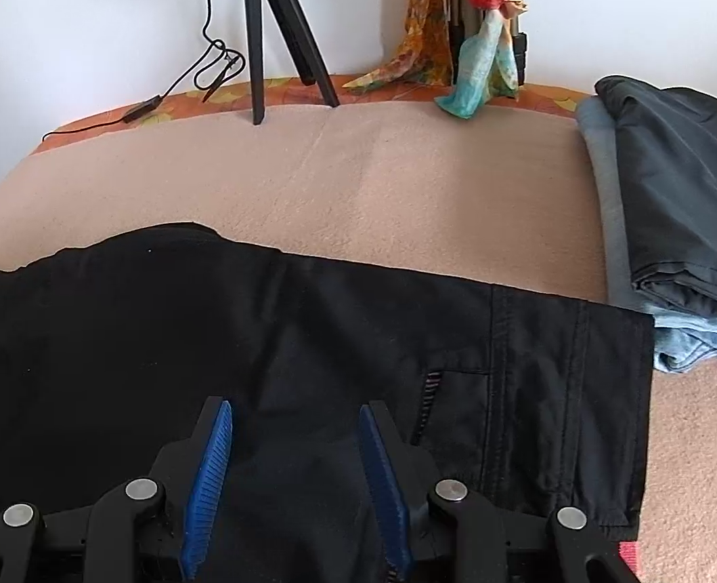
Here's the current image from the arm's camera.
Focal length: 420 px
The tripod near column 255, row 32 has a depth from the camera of 334 mm.
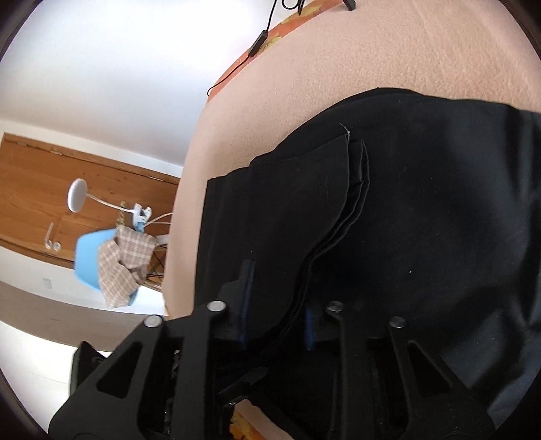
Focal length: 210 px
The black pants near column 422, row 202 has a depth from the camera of 86 mm.
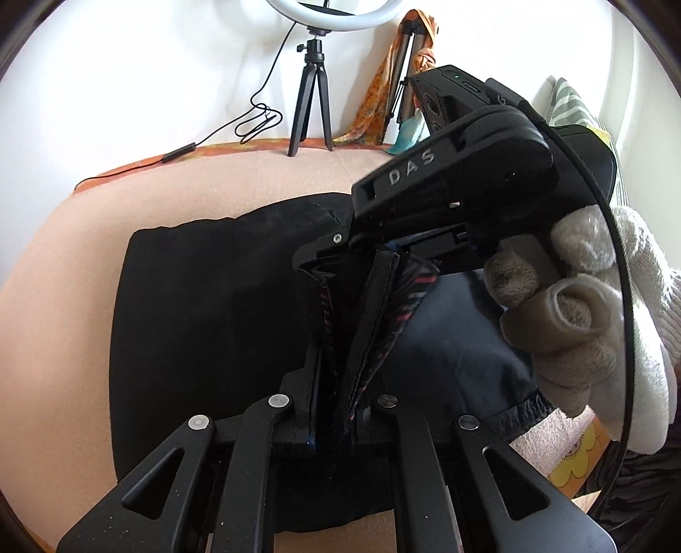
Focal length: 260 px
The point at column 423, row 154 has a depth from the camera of 80 mm.
